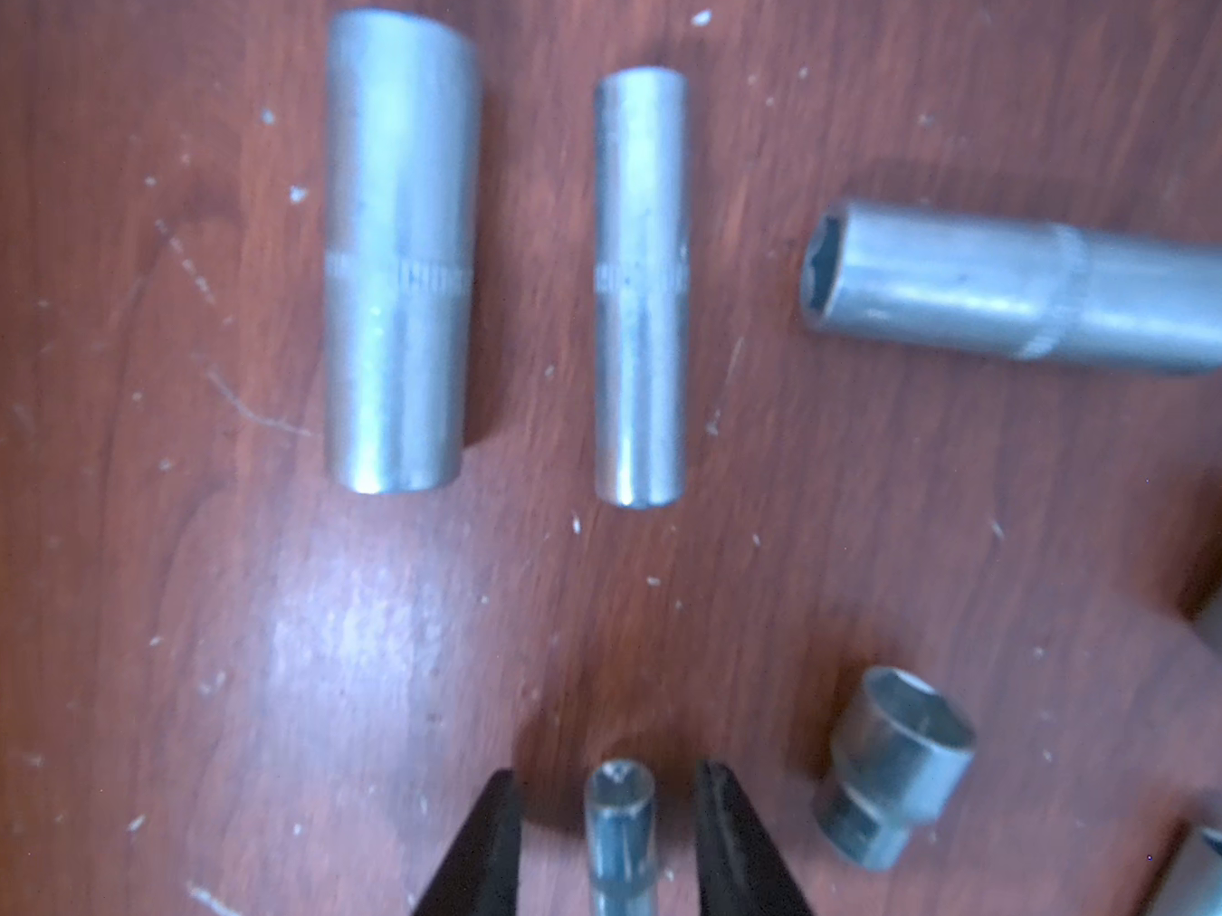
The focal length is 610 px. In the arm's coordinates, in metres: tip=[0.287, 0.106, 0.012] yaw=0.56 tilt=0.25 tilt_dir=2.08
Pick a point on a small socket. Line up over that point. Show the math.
Small socket: pixel (622, 859)
Spot straight below the gripper: (626, 810)
Error right in the image ≈ 0.000 m
Error up in the image ≈ -0.004 m
Image right, in the arm's axes = (cos(yaw), sin(yaw)) = (cos(0.56), sin(0.56)) = (0.847, 0.531)
Image up, in the arm's axes = (-sin(yaw), cos(yaw)) = (-0.531, 0.847)
Move = error right × image right + error up × image up = 0.000 × (0.847, 0.531) + (-0.004) × (-0.531, 0.847) = (0.002, -0.003) m
Goal = tip + move = (0.287, 0.106) + (0.002, -0.003) = (0.289, 0.103) m
Distance to move = √(0.002² + (-0.003)²) = 0.004 m
Lined up already (within 0.02 m)? 0.004 < 0.02, so yes
